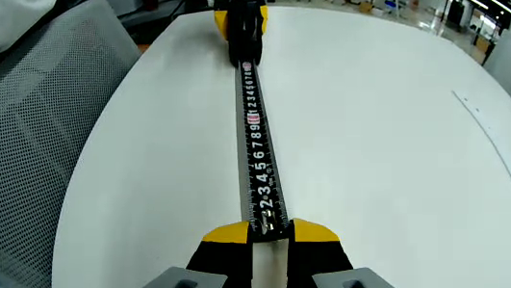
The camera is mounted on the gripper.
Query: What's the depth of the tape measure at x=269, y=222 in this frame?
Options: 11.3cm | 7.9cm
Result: 11.3cm
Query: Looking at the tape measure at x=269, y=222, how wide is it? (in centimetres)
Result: 2.9cm
